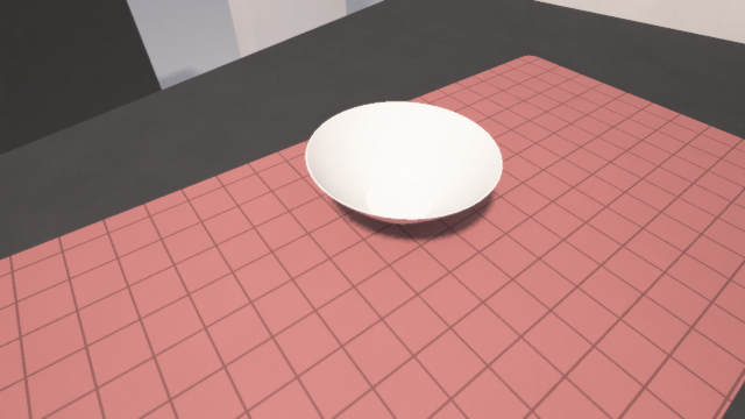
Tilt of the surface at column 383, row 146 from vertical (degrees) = 42
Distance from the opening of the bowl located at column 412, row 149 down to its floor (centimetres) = 5.1
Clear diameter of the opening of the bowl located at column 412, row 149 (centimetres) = 14.6
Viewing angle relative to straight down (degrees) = 46
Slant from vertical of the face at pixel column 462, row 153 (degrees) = 41
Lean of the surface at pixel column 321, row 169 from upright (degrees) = 40
